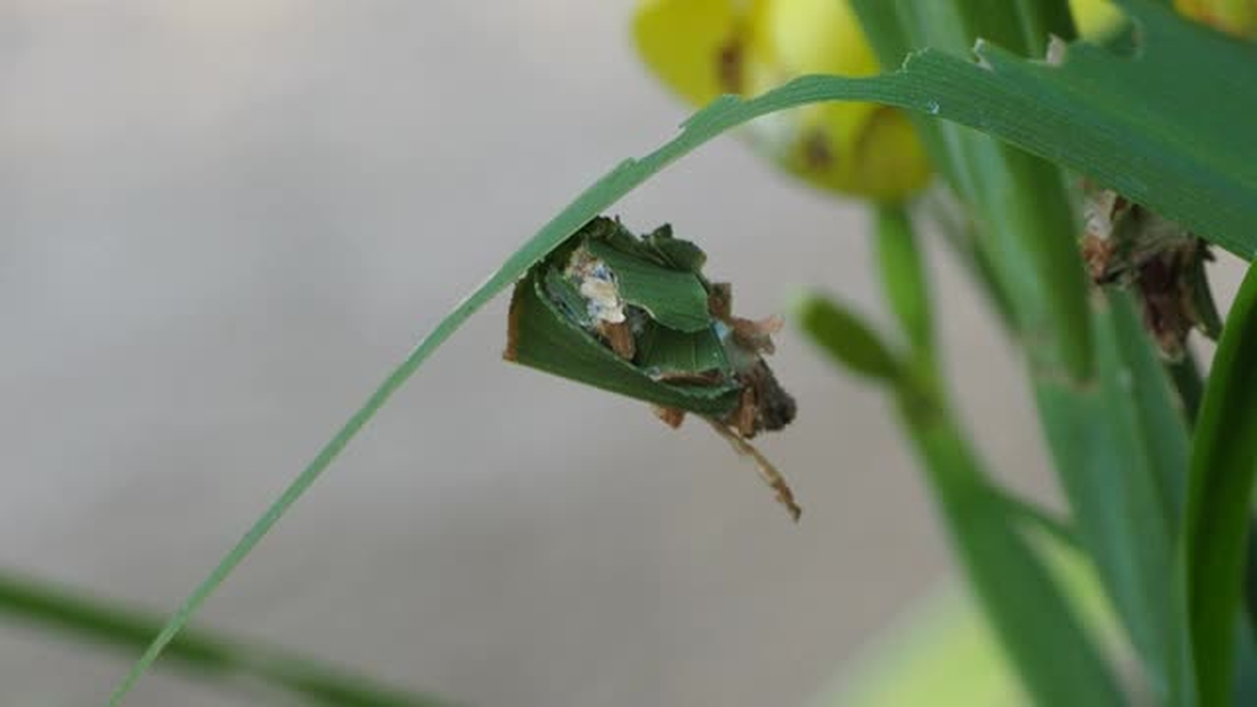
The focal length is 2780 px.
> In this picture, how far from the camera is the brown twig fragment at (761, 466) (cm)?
Roughly 26.9 centimeters
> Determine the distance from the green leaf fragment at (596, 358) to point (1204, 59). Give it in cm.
Roughly 6.7 centimeters
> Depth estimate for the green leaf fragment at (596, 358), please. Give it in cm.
Roughly 24.8 centimeters
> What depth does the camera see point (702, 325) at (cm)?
Roughly 24.8 centimeters
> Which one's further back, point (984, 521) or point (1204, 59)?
Point (984, 521)
